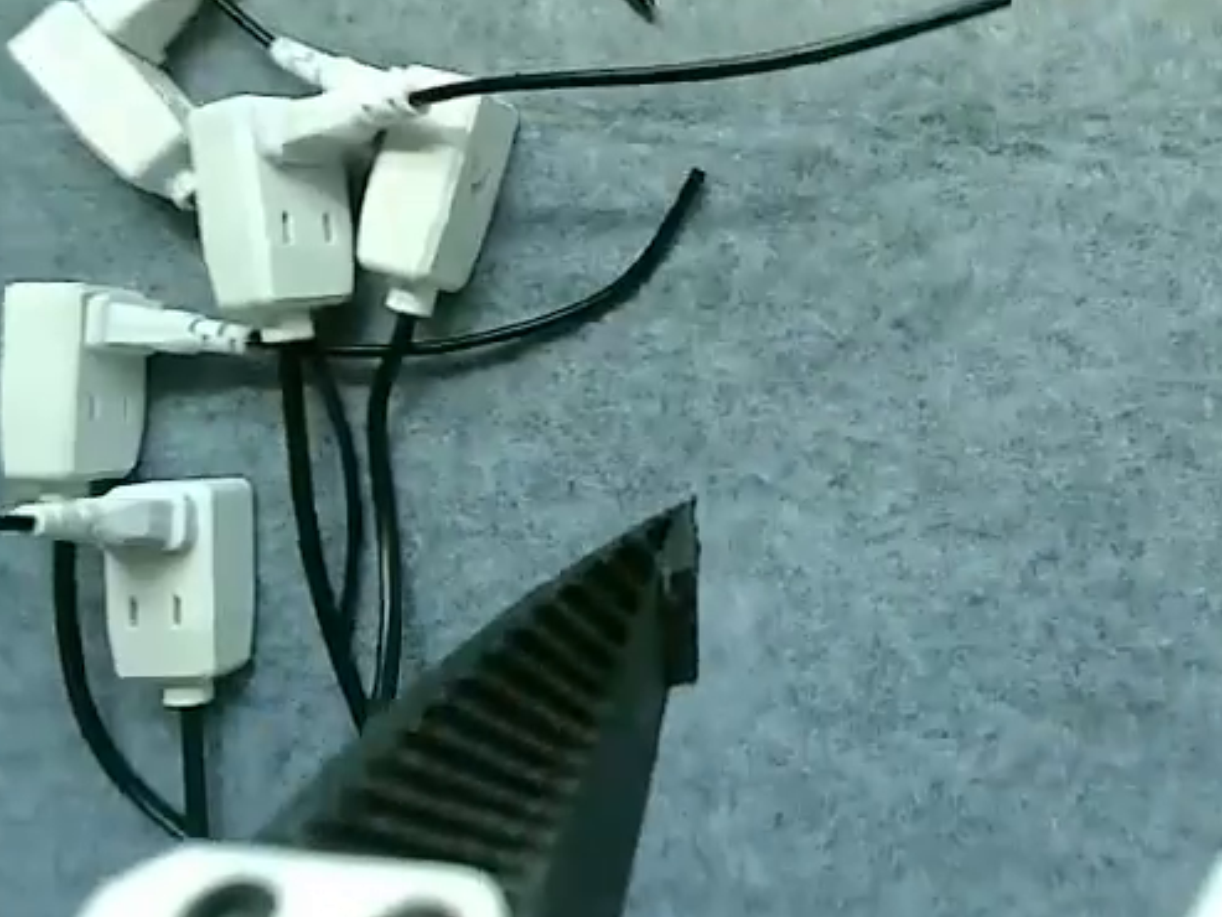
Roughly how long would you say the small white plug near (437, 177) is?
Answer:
approximately 5.1 centimeters
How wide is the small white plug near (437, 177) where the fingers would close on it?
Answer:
approximately 3.0 centimeters
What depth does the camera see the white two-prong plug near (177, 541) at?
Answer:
approximately 26.8 centimeters
